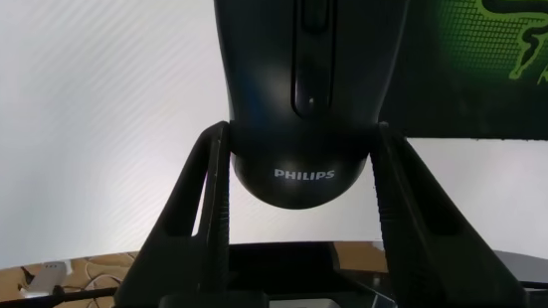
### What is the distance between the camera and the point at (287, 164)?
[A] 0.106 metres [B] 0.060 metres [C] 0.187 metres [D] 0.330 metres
[A] 0.106 metres

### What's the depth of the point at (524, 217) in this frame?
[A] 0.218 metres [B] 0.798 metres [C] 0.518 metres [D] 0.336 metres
[D] 0.336 metres

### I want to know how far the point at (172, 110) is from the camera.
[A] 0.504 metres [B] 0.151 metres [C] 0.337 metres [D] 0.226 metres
[D] 0.226 metres

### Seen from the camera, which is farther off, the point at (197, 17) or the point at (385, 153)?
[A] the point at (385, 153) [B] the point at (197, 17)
[B] the point at (197, 17)

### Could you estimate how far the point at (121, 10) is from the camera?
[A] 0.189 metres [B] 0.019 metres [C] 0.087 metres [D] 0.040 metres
[A] 0.189 metres

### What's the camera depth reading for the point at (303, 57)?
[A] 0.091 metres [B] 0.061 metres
[A] 0.091 metres

